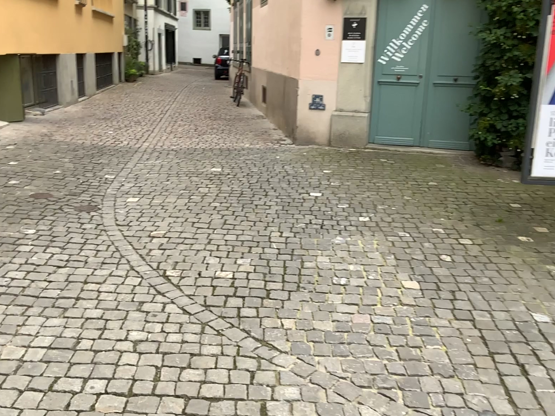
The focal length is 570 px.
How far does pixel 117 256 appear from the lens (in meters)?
3.82

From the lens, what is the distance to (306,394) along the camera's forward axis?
246 centimetres

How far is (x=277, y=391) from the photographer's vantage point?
96.9 inches

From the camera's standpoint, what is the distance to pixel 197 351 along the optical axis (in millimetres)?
2721

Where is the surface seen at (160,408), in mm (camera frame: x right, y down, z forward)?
(-468, 800, 2289)

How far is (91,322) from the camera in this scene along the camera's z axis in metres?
2.91

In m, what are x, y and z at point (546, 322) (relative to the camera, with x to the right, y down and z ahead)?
(1.51, 0.64, 3.21)

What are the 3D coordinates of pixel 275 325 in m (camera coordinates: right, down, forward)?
(-0.01, 0.62, 3.02)

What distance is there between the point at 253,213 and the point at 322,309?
5.78 feet

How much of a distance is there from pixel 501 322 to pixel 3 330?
2607 millimetres

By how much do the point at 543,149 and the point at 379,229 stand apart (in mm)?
1333

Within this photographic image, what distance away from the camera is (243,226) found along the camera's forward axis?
4.51 metres

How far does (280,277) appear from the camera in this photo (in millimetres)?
3612

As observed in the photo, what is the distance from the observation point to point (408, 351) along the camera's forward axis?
2.84 meters

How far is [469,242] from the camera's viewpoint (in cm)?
432
